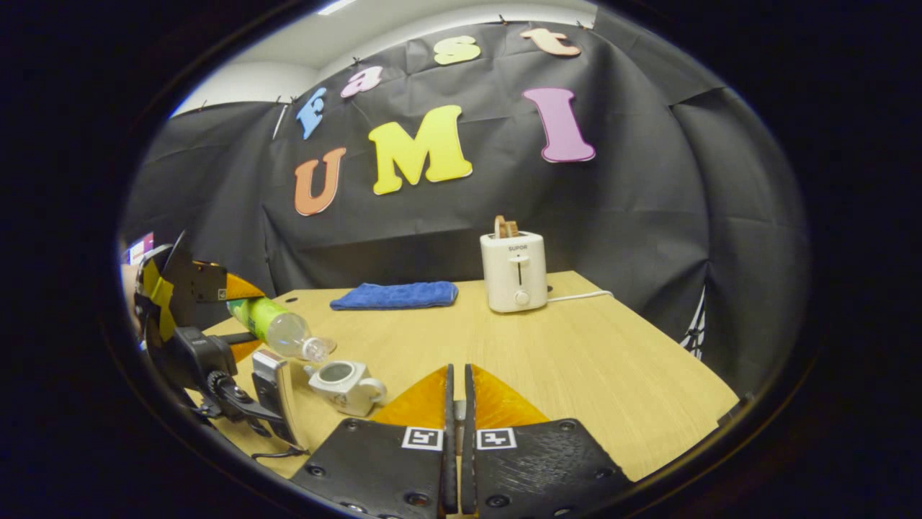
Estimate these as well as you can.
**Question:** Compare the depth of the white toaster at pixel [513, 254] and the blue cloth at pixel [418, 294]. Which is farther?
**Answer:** blue cloth

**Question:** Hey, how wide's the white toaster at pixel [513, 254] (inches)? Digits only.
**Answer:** 4.8

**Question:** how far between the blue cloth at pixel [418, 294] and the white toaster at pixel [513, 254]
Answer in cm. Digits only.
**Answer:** 28.6

